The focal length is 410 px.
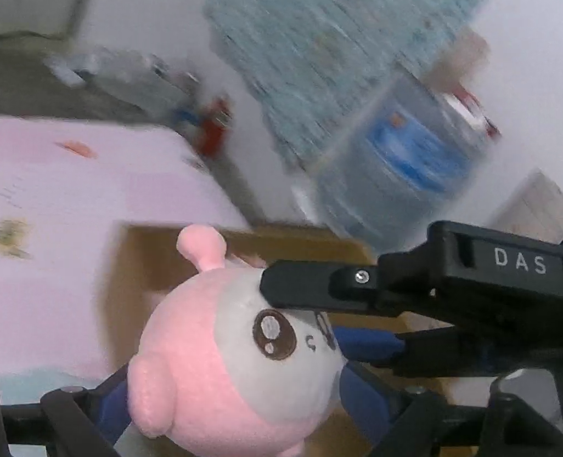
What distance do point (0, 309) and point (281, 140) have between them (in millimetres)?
1185

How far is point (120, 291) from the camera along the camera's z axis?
0.314 metres

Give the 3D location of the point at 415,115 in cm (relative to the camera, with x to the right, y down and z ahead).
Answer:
(26.2, -22.3, 75.2)

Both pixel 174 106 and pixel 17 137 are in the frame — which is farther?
pixel 174 106

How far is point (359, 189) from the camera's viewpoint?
0.863 metres

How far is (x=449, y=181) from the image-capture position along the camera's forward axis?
804mm

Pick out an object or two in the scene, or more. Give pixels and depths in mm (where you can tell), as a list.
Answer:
- open cardboard box (130, 284): 295 mm
- large water bottle (405, 158)
- round pink plush toy (207, 382): 123 mm

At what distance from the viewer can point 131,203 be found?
1.692 feet

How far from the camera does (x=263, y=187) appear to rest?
60.23 inches

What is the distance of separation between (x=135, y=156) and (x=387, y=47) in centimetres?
82.2

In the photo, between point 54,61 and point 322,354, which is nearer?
point 322,354

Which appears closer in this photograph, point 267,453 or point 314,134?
point 267,453

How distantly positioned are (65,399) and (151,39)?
2.122 meters

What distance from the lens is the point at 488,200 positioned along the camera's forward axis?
855 millimetres

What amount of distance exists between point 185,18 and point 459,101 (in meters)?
1.568

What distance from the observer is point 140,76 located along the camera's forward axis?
5.425ft

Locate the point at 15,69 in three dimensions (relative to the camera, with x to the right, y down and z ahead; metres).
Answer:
(-1.154, -0.759, 1.459)

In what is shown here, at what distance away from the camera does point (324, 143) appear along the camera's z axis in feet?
4.101
